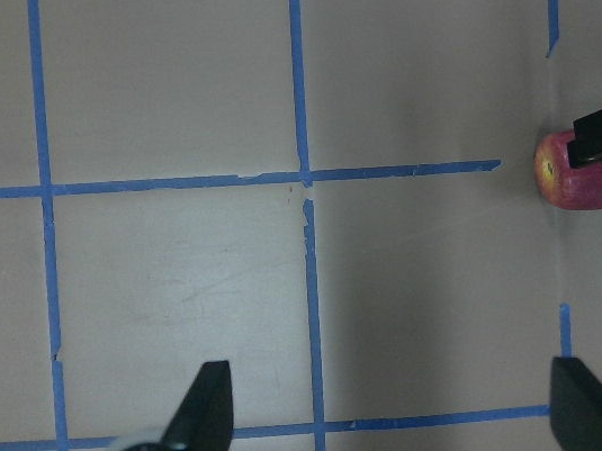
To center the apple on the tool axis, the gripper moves 193 mm right and 24 mm up.
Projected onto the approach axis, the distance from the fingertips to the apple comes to 275 mm.
